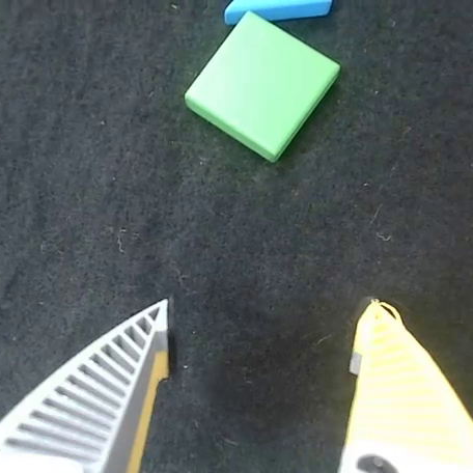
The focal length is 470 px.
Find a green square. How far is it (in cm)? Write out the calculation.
Location: (263, 84)
Edge pixels: (229, 134), (293, 37)
Size in pixels = sqrt((293 - 229)**2 + (134 - 37)**2) = 116 px
Physical size ~ 3.6 cm
Distance from the camera = focal length * physical size / size in pixels = 470 * 3.6 / 116 = 14.6 cm
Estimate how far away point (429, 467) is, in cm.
7.0
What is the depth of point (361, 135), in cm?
15.0
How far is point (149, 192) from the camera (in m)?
0.155
